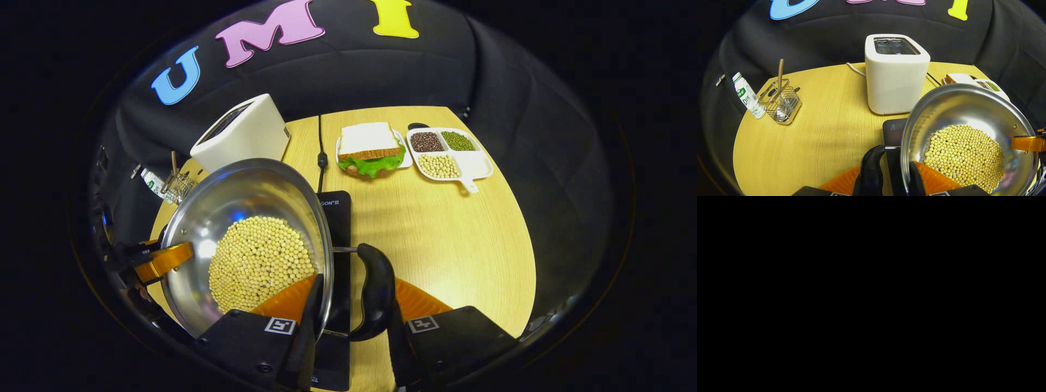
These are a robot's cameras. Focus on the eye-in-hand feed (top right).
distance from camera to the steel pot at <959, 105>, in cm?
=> Estimated at 20.5 centimetres.
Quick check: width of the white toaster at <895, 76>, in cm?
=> It's about 11.7 centimetres across.
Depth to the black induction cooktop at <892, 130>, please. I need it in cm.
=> Estimated at 21.6 centimetres.
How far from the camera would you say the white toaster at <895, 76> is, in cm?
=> The depth is 21.6 centimetres.
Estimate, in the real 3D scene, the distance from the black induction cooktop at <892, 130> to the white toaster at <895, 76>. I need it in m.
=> Straight line: 0.110 metres.
